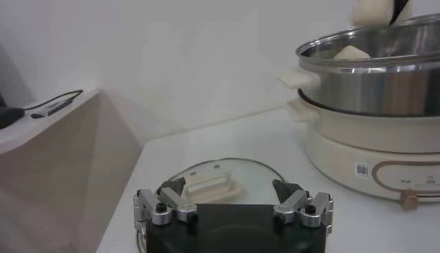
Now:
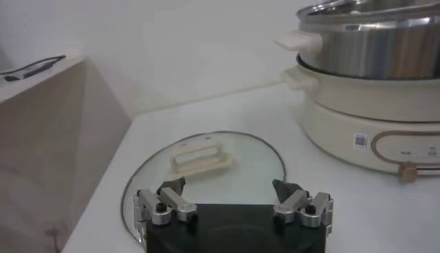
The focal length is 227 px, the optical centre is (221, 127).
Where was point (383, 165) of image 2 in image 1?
[386, 192]
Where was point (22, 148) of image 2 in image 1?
[38, 175]
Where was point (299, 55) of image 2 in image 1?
[300, 89]
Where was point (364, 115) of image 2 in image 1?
[363, 146]
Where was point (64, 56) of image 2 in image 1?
[82, 91]
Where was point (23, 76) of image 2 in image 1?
[48, 114]
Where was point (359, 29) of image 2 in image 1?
[353, 72]
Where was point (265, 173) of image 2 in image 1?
[273, 201]
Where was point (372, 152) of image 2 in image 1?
[374, 180]
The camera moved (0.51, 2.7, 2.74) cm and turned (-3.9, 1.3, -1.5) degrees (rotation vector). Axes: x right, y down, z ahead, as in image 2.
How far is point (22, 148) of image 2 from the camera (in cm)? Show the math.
Same point in image 1: (38, 175)
Lens distortion: small
Corrected for the turn = (38, 175) rotated by (3.9, -1.3, 1.5) degrees = (30, 155)
Disparity in x = 30 - 22 = 8 px, too small to triangulate
Estimated depth ≈ 72.9 cm
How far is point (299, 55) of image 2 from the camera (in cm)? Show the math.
Same point in image 1: (300, 89)
Lens distortion: small
Corrected for the turn = (300, 89) rotated by (3.9, -1.3, 1.5) degrees = (296, 75)
Disparity in y = 75 - 55 = 20 px
Pixels from centre = 75 - 127 = -52 px
Depth = (focal length · move down - pixels from centre · move ahead) / disparity = (227 · 2.7 - (-52) · 2.74) / 20 = (612.9 - (-142.48)) / 20 = 755.38 / 20 = 37.8 cm
